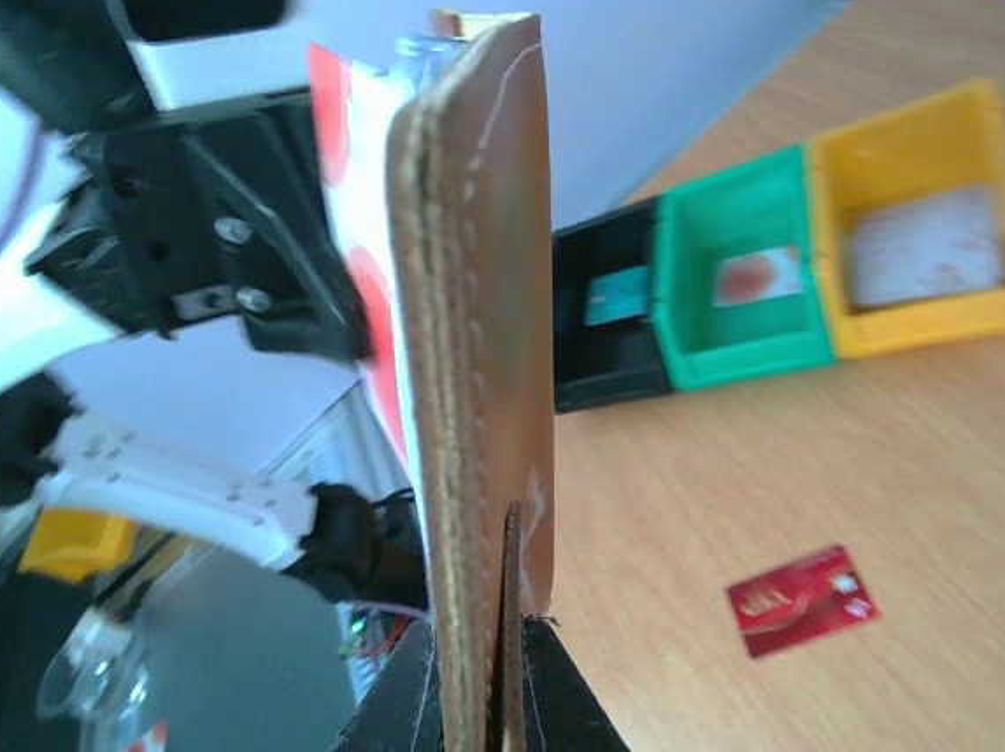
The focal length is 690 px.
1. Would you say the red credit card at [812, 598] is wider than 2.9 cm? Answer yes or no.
yes
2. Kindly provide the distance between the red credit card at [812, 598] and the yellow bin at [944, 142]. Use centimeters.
~34.6 cm
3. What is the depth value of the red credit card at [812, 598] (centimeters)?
~45.3 cm
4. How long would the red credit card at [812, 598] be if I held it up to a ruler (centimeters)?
~8.2 cm
